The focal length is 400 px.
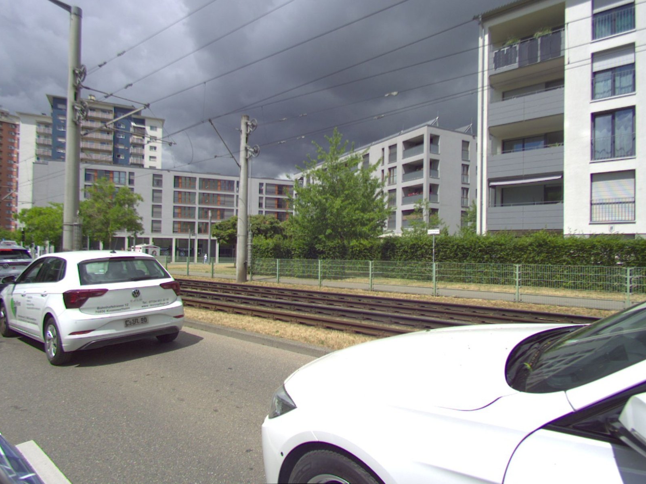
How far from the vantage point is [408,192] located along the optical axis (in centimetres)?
5037

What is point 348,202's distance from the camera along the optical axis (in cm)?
1882

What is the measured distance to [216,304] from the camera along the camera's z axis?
35.2 ft

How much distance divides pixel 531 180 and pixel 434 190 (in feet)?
89.5

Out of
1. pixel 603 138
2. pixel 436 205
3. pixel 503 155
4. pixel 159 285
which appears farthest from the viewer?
pixel 436 205

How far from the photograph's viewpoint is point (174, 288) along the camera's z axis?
589 cm

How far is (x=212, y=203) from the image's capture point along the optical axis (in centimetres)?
7815

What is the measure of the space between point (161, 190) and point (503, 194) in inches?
2576

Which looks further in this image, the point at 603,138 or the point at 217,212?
the point at 217,212

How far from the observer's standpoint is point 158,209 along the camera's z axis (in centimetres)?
7426

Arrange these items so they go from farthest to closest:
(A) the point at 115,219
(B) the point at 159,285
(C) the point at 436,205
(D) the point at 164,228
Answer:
(D) the point at 164,228 > (C) the point at 436,205 > (A) the point at 115,219 > (B) the point at 159,285

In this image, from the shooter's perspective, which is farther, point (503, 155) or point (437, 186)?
point (437, 186)

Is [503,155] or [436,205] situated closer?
[503,155]

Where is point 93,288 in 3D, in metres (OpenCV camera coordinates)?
(-2.88, 0.57, 4.98)

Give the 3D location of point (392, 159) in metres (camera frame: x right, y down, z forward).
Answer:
(8.87, -10.28, 51.73)

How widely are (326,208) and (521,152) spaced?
1043 centimetres

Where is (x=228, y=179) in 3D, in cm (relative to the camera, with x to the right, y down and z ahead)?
(-1878, -1203, 7925)

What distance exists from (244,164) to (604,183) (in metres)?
16.6

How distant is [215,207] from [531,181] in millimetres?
65824

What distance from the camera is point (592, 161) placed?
18.7 meters

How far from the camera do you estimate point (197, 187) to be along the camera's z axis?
76.8m

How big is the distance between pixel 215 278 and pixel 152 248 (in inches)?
1897

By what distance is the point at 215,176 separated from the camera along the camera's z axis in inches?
3074
